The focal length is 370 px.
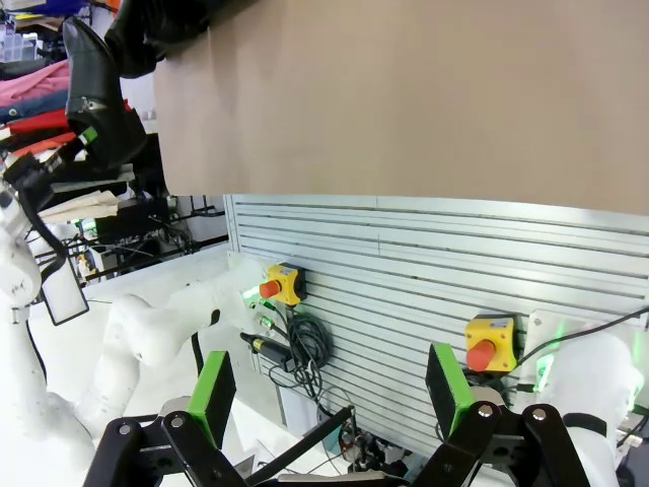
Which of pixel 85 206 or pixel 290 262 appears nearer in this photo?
pixel 290 262

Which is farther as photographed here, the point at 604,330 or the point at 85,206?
the point at 85,206

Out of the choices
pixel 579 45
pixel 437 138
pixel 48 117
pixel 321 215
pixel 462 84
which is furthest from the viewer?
pixel 48 117

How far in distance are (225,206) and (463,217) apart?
69.4 cm

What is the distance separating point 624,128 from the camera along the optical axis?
0.259m

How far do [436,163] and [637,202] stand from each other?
0.240m

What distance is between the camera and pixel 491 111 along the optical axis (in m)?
0.355

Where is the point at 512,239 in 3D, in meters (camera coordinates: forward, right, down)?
(0.506, 0.284, -0.016)

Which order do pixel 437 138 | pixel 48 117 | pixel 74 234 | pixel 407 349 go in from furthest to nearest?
pixel 74 234 → pixel 48 117 → pixel 407 349 → pixel 437 138

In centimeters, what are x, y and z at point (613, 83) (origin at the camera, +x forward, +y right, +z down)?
(25.2, 28.3, -16.3)

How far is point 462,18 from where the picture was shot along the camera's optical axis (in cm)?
33.8

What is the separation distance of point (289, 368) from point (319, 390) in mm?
102

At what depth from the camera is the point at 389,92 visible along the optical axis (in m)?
0.434

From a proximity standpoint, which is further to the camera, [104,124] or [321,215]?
[321,215]

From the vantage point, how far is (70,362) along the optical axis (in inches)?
34.80

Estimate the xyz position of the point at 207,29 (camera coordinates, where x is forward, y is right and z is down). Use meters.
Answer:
(0.654, -0.244, -0.464)

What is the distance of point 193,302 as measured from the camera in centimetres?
81.9

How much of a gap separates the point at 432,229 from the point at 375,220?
0.117 metres

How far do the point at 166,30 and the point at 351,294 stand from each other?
63.4 cm

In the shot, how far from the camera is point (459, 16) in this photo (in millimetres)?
339

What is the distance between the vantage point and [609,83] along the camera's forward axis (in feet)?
0.836

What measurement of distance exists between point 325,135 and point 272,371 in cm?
78.4

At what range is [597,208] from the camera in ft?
0.993
